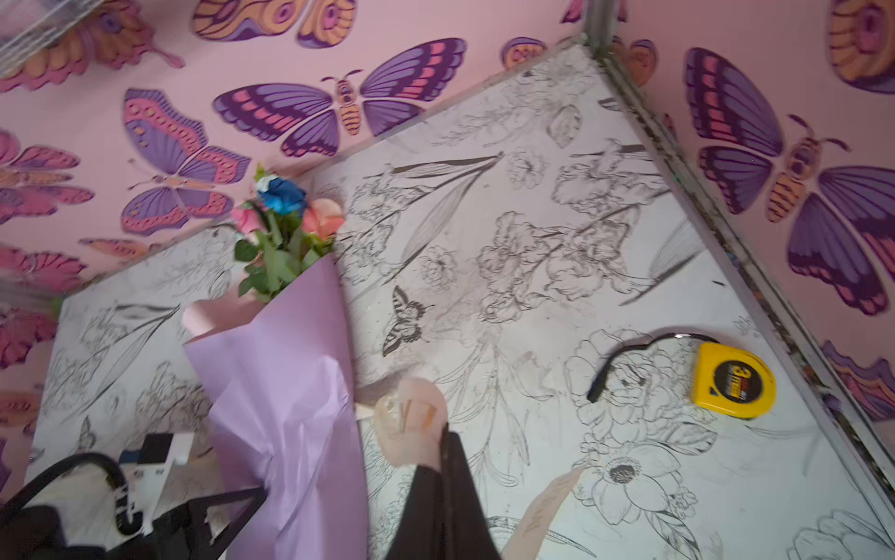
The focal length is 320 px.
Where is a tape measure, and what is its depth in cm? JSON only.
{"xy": [734, 388], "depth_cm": 28.1}
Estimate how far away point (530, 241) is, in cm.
40.6
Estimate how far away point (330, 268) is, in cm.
44.1
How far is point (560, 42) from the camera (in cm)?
51.0
